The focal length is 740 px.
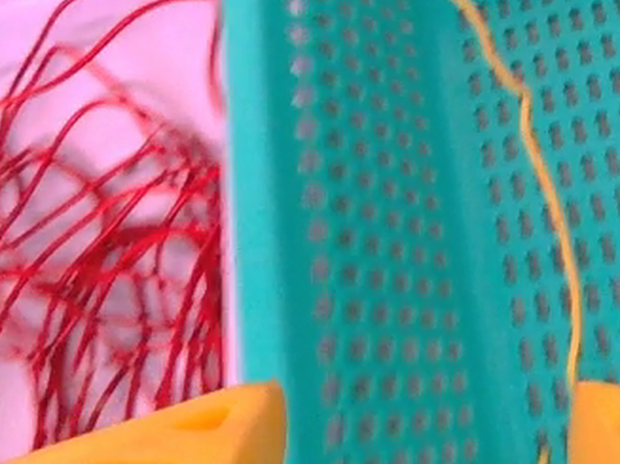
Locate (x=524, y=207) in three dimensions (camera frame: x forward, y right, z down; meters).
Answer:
(0.267, 0.079, -0.009)

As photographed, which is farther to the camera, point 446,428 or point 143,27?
point 143,27

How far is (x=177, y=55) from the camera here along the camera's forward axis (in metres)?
0.356

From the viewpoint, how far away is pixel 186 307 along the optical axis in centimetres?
31.4

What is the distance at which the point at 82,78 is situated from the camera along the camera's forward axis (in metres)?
0.380

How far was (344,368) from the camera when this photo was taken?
8.01 inches

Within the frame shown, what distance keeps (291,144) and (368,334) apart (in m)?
0.058

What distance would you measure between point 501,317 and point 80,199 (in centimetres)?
20.5

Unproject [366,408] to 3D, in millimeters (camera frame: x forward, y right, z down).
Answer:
(207, 16, 47)

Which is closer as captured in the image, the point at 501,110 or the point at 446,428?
the point at 446,428

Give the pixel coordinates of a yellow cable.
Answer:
(528, 108)

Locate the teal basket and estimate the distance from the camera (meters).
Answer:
(382, 165), 0.245 meters

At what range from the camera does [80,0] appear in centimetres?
39.3

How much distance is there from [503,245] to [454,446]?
7.3 centimetres

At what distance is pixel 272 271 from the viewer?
0.633ft

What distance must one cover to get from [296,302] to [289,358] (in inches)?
0.59

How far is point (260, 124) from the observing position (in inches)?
8.04

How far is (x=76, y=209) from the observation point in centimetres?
36.3

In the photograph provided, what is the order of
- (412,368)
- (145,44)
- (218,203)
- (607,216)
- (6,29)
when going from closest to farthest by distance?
(412,368)
(607,216)
(218,203)
(145,44)
(6,29)
